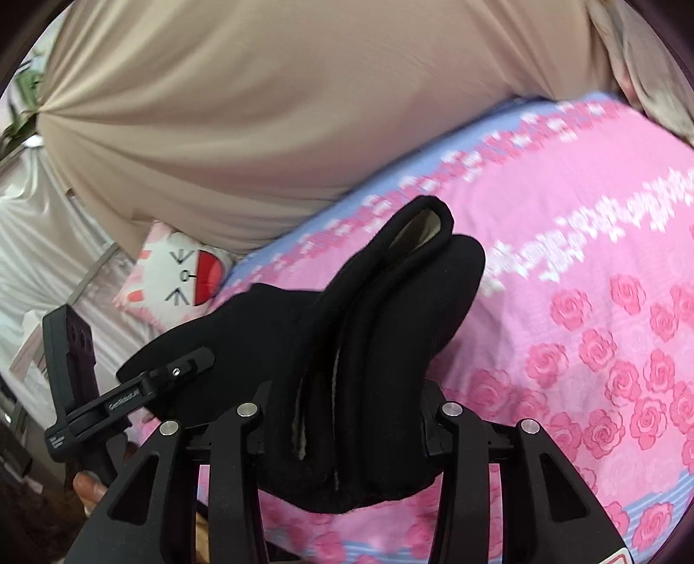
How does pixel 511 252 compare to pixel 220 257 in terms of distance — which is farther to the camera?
pixel 220 257

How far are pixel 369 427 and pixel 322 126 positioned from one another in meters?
0.493

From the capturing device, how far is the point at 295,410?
0.077 m

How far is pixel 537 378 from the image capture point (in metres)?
0.151

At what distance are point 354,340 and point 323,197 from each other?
0.550 m

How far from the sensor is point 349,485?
0.066 metres

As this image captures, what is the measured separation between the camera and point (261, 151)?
0.460 m

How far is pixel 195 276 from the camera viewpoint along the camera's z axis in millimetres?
693

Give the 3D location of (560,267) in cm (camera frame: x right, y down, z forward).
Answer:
(18.5, -1.9, 18.0)

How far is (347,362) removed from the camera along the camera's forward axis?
8.8cm

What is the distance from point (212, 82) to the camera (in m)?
0.332

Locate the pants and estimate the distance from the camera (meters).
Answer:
[382, 329], 0.096 meters

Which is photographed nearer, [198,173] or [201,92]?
[201,92]

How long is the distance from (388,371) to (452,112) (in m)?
0.519

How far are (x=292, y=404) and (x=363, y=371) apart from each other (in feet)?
0.086

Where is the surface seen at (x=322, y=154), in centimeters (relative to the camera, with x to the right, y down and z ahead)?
(-5.2, -26.4, 48.1)

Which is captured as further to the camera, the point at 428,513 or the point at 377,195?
the point at 377,195

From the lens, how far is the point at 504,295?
0.210 meters
